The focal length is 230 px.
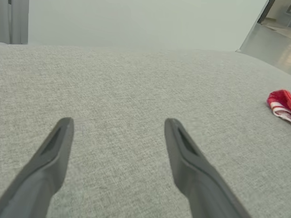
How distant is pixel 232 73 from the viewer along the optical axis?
1.243 feet

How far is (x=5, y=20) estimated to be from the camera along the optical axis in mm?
470

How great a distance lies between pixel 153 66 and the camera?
304 mm

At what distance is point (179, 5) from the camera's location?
744 millimetres

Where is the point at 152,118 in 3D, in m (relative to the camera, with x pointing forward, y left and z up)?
(0.197, -0.006, -0.008)

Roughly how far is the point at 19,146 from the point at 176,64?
10.29 inches

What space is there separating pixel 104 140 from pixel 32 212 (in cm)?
9.5

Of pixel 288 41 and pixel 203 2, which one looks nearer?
pixel 203 2

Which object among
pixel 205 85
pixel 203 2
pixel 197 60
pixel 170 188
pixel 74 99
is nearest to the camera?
pixel 170 188

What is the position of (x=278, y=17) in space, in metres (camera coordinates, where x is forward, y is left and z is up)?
(4.278, -2.314, 1.613)

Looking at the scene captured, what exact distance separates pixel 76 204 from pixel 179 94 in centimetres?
16.7

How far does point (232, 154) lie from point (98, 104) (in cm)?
11.8

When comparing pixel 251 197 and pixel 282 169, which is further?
pixel 282 169

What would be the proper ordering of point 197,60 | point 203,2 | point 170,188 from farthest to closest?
point 203,2, point 197,60, point 170,188

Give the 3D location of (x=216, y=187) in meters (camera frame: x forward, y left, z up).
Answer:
(0.072, -0.022, -0.024)

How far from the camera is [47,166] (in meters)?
0.073

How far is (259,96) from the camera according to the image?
32.6 centimetres

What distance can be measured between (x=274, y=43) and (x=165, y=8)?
2723 mm

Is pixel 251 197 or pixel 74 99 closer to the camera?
pixel 251 197

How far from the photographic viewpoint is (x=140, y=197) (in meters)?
0.130

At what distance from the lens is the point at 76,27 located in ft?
1.908

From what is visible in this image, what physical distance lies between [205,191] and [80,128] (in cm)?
11.0

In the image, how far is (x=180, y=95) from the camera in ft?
0.820
